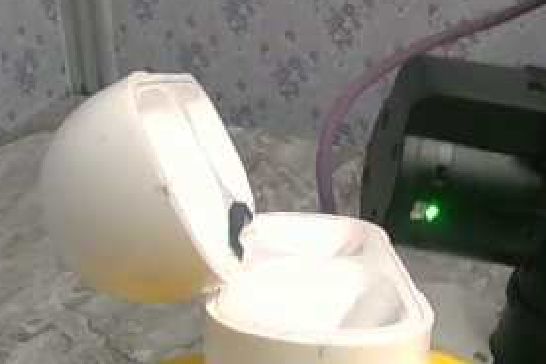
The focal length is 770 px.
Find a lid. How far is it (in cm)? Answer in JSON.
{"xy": [148, 201], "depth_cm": 6.9}
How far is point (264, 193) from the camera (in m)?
0.67
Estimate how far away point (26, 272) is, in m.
0.56
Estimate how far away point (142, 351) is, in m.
0.49
